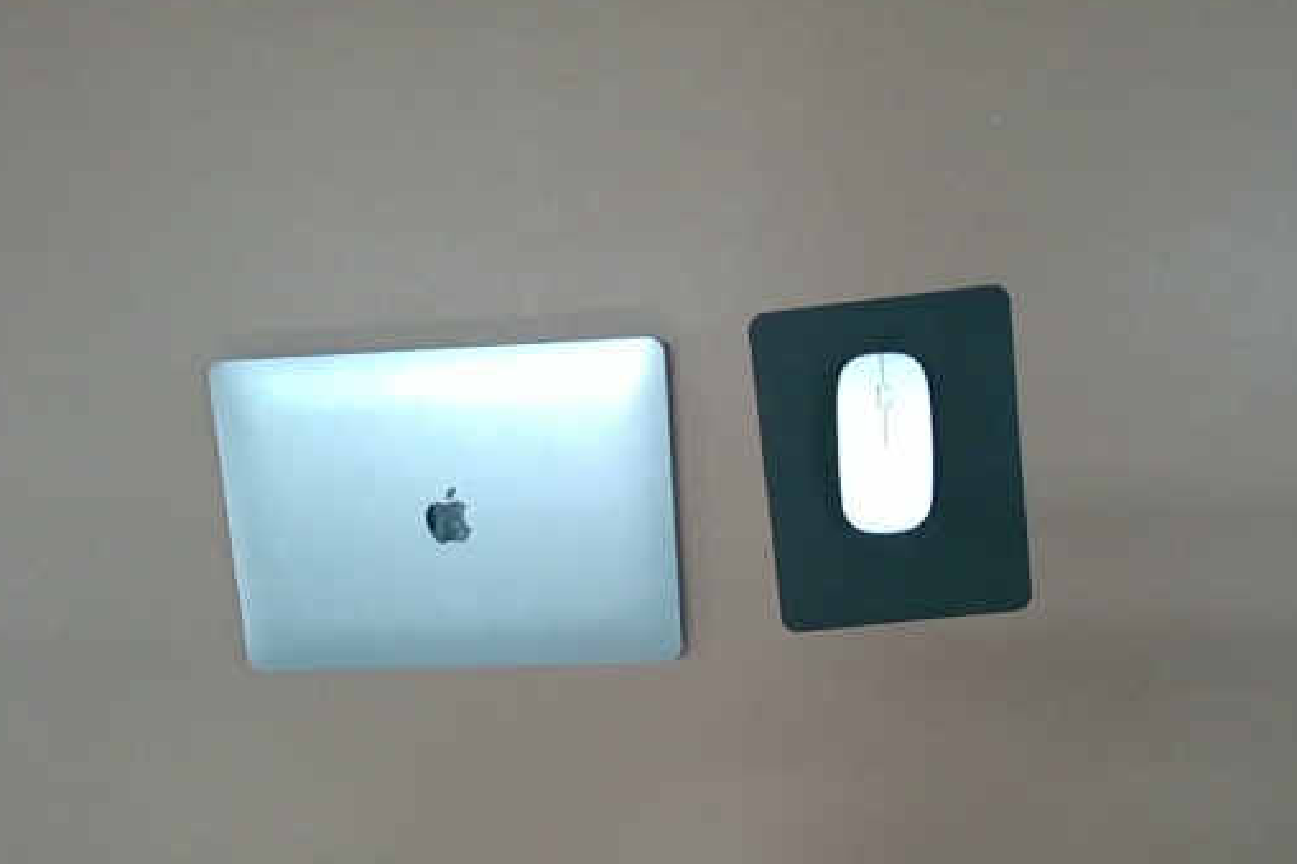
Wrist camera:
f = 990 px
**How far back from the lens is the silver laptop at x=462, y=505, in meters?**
about 0.653 m

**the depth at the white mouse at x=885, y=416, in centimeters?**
about 61.0 cm

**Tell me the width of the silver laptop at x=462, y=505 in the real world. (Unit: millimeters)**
about 209 mm

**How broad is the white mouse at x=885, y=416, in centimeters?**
about 5.7 cm

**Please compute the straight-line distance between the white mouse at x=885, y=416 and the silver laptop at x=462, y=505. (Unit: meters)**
about 0.282 m

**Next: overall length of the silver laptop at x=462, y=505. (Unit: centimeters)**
about 30.5 cm

